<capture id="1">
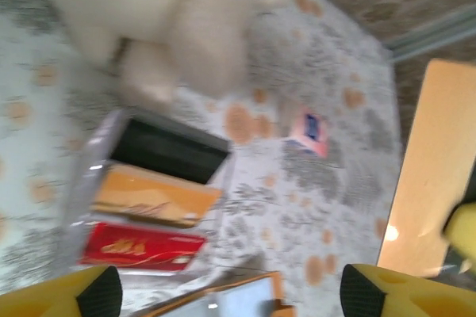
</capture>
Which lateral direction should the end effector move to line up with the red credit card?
Left.
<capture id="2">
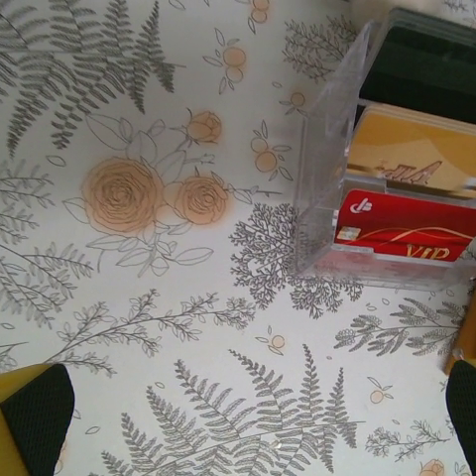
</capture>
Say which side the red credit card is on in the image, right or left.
Right.
